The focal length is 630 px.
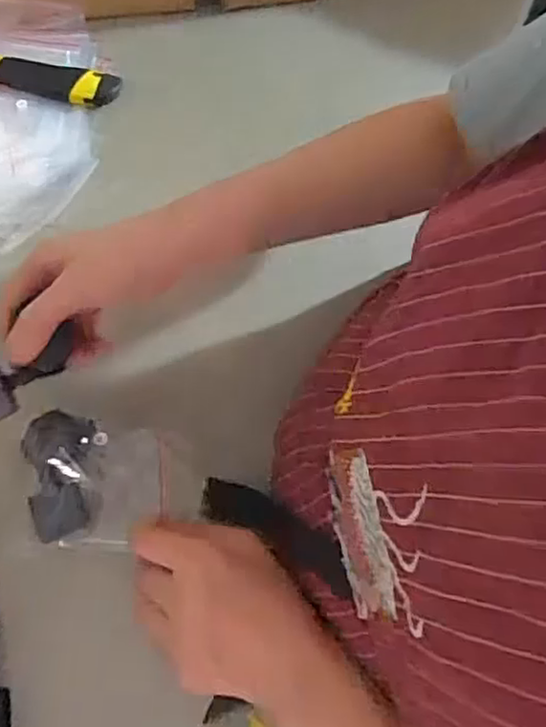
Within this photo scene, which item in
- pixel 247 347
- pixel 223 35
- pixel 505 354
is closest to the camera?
pixel 505 354

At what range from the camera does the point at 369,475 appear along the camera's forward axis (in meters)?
0.300

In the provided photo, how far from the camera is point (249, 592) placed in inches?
15.65

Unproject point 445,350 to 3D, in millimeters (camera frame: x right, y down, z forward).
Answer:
(64, -8, 261)

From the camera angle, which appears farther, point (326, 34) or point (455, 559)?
point (326, 34)

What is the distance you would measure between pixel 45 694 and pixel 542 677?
33.6cm

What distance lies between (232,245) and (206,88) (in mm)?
267

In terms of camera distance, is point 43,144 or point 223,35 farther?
point 223,35

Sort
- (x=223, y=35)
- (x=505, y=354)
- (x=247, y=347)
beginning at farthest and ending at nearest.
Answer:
(x=223, y=35) → (x=247, y=347) → (x=505, y=354)

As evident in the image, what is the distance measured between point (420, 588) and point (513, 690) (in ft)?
0.155

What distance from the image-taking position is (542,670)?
0.741ft

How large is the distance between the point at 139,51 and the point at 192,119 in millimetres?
95

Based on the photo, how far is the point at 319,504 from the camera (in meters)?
0.382

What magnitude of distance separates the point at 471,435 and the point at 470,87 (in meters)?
0.247

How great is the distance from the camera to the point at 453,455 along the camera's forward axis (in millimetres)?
257

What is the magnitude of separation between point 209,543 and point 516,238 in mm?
260

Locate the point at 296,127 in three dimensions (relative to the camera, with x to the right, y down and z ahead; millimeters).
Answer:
(23, -245, 628)

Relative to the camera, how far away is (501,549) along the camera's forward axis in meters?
0.237

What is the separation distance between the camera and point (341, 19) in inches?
25.55

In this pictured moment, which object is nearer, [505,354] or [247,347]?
[505,354]

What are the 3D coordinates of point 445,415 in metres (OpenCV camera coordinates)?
(0.062, 0.016, 0.259)

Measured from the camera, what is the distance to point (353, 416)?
1.031 feet

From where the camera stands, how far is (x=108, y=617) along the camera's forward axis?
18.02 inches
